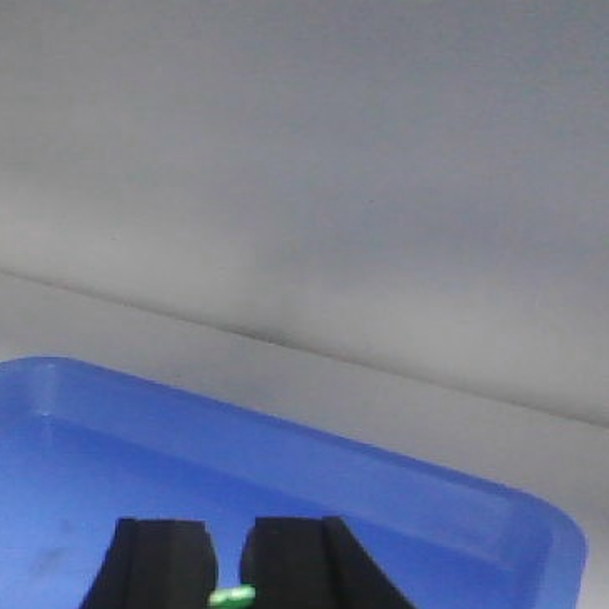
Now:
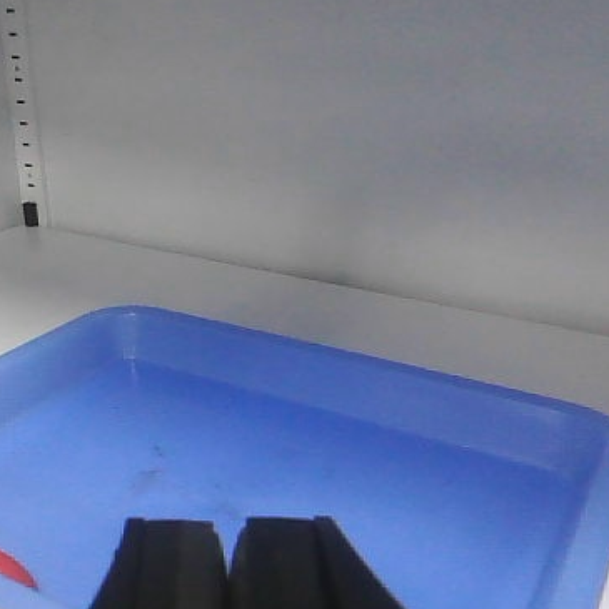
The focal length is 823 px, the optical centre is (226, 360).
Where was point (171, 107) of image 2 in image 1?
[110, 151]
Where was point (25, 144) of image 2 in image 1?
out of view
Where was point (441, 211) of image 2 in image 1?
[384, 275]
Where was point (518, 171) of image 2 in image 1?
[463, 239]
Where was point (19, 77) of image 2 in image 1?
out of view
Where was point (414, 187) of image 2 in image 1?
[358, 249]
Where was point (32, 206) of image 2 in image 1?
out of view
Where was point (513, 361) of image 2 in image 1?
[453, 436]
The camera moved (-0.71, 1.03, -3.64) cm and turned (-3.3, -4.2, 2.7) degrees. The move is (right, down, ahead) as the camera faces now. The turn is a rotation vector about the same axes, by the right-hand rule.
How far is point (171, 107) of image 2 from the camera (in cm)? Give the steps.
Match in image 1: (110, 151)
Lens distortion: small
With the camera's turn undone = (110, 151) rotated by (3.3, 4.2, -2.7) degrees = (159, 106)
Disparity in x = 159 - 171 = -12 px
Pixels from centre = 159 - 226 = -67 px
Depth = (focal length * move right - pixels from centre * move ahead) / disparity = (823 * (-0.71) - (-67) * (-3.64)) / (-12) = (-584.33 - 243.88) / (-12) = -828.21 / (-12) = 69.0 cm
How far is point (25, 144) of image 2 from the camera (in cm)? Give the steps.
Match in image 1: out of view, so can't triangulate
Depth by eye ≈ 79.1 cm
